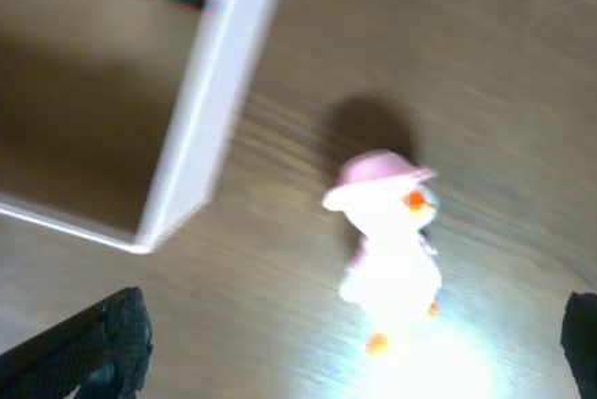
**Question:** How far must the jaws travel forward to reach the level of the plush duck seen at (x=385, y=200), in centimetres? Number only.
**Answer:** 14.9

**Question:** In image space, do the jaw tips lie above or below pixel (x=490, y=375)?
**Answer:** Above

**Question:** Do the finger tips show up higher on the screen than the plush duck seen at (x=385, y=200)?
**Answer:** No

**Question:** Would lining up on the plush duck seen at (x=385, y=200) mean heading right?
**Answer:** Yes

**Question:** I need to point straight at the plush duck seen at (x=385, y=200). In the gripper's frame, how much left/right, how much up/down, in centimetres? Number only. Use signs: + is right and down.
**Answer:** 1.3, 6.1

